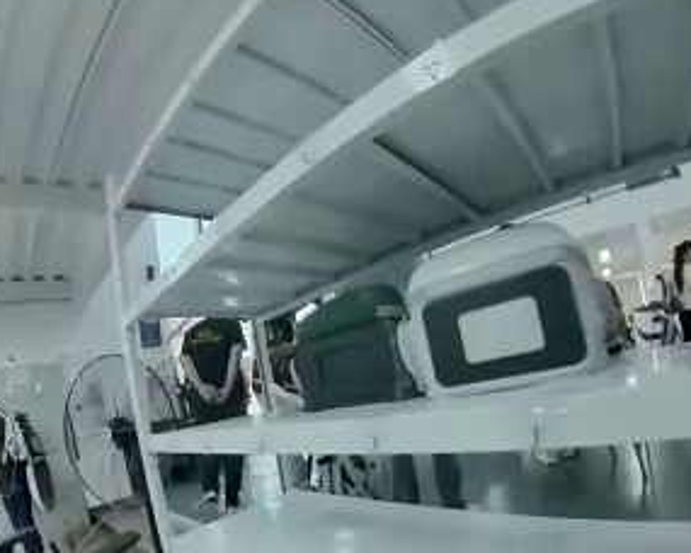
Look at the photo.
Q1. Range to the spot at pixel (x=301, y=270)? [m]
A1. Around 1.13 m.

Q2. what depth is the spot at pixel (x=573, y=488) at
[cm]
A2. The depth is 187 cm.

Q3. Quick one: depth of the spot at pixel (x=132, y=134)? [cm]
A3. Roughly 220 cm.

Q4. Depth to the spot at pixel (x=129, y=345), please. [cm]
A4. It's about 106 cm away.

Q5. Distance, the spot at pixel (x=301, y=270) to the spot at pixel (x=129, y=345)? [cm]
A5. It comes to 62 cm.

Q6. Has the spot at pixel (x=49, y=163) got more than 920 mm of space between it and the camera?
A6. yes

